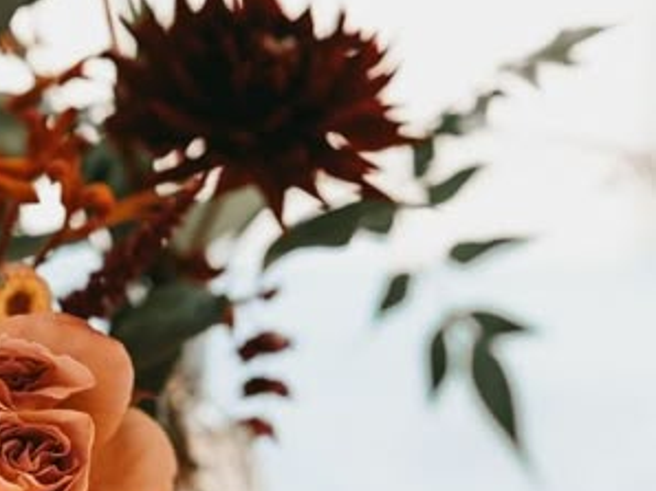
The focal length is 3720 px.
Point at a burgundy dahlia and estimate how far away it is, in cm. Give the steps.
Position in the image: (256, 95)
Endpoints: (117, 71), (399, 124)
Size in the image = sqrt((399 - 117)^2 + (124 - 71)^2) = 287 px
Physical size: about 8.4 cm
Depth = focal length * physical size / size in the image = 3720 * 8.4 / 287 = 108.9 cm
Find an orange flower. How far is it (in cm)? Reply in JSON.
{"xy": [12, 445], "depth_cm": 101.7}
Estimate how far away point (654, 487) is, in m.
1.660
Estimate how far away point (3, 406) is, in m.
1.021
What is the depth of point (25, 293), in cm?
105.7
